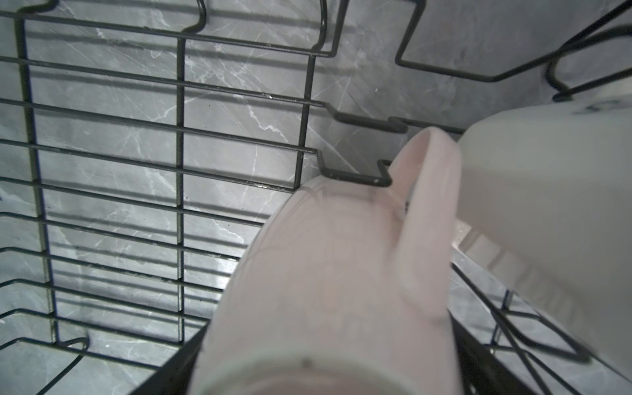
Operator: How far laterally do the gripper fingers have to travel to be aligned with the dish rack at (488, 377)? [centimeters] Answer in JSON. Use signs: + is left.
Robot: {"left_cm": -4.4}
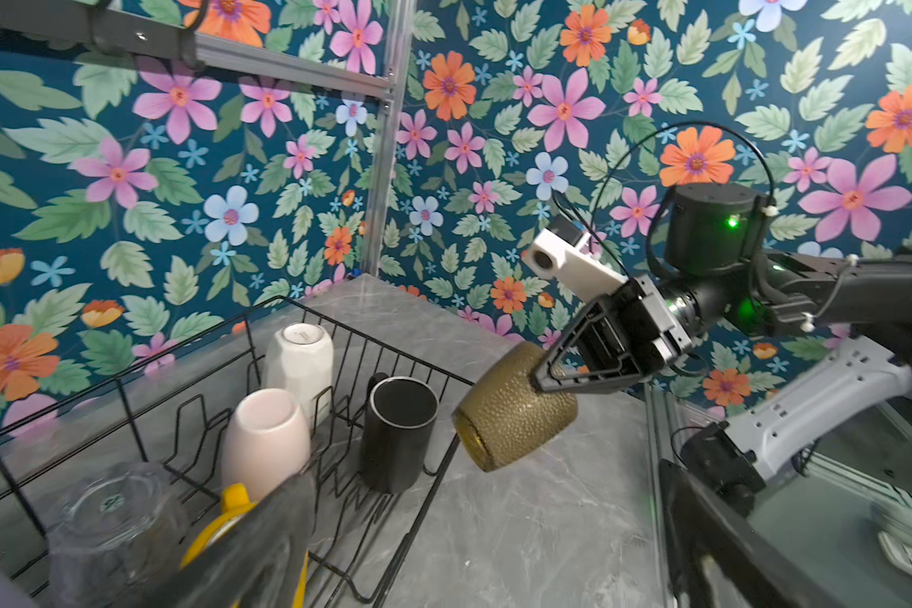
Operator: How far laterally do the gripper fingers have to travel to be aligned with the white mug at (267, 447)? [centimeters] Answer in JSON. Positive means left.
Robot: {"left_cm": 20.6}
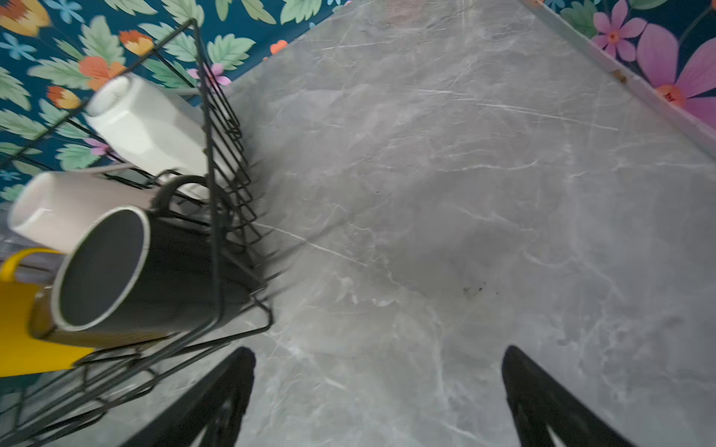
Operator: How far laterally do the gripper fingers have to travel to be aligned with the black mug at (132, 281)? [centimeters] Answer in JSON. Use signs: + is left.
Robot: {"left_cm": 14.5}
